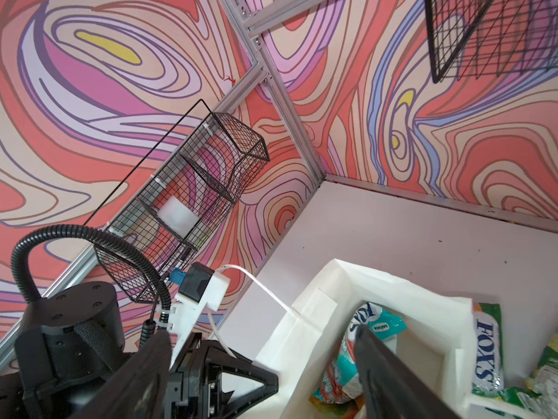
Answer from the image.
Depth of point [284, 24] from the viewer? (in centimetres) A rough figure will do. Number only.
50

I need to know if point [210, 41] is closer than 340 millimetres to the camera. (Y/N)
N

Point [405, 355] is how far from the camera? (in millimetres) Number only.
358

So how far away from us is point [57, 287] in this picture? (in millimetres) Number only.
412

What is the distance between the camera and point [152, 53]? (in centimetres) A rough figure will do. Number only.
44

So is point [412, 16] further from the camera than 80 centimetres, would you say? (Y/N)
N

